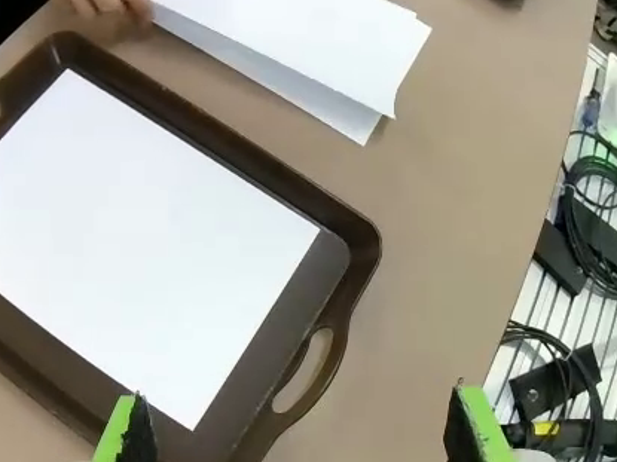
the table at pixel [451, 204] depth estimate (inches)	21.4
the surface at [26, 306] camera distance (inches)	15.8
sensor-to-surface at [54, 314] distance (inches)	16.0
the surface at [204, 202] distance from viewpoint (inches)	18.6
